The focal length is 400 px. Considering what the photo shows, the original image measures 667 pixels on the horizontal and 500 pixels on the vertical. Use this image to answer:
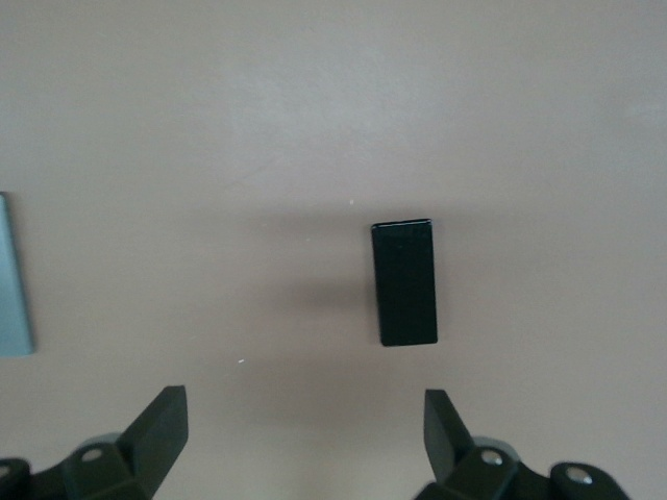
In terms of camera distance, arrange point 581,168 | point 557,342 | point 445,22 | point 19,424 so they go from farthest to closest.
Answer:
point 19,424, point 557,342, point 581,168, point 445,22

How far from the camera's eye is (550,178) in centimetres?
46.7

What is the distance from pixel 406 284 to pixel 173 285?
11.36 inches

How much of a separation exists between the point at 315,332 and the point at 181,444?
1.206 ft

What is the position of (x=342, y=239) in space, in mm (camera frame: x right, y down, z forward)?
(7, -15, 487)

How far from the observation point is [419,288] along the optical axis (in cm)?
49.0

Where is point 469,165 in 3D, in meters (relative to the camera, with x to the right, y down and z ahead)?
(0.154, -0.100, 0.465)

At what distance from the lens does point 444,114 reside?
1.484 ft

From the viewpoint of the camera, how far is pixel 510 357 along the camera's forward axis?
51.9 centimetres

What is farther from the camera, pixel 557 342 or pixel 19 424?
pixel 19 424

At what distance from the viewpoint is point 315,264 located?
0.494 m

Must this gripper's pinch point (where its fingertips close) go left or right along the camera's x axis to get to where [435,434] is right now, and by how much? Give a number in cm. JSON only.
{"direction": "right", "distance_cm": 4.3}

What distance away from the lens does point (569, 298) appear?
50.0cm

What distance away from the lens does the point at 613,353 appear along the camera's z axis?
51.6 cm

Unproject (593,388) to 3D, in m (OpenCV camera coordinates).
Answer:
(0.339, 0.180, 0.527)

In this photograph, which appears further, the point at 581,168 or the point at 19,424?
the point at 19,424

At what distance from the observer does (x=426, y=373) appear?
525mm

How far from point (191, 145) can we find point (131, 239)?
137mm

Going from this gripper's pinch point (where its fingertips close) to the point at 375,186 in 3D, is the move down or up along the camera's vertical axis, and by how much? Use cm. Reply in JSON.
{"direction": "up", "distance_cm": 13.5}

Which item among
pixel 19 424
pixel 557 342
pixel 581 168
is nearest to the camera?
pixel 581 168

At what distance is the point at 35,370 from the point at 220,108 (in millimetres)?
422

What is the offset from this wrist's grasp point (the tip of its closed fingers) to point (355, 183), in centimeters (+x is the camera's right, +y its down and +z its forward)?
(3.4, -13.9, 30.8)

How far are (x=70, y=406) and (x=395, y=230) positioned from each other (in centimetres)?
49.3

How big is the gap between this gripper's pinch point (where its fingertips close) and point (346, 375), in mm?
378

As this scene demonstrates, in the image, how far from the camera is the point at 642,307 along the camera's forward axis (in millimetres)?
501

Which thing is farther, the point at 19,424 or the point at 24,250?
the point at 19,424

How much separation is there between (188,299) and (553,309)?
45.9 cm
